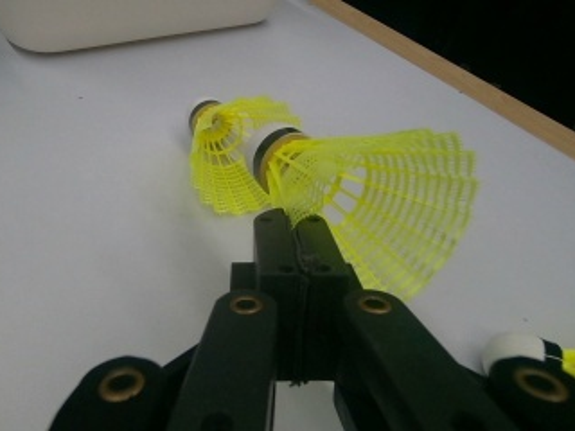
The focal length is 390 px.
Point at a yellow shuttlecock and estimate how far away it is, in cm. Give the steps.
Position in the image: (225, 121)
Edges: (243, 99), (247, 211)
Apparent size = √((247 − 243)² + (211 − 99)²) = 112 px
True size ≈ 6.0 cm
Distance = focal length × true size ÷ apparent size = 390 × 6.0 ÷ 112 = 20.9 cm
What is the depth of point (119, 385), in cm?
5.7
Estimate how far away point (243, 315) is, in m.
0.069
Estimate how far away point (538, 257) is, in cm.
22.9
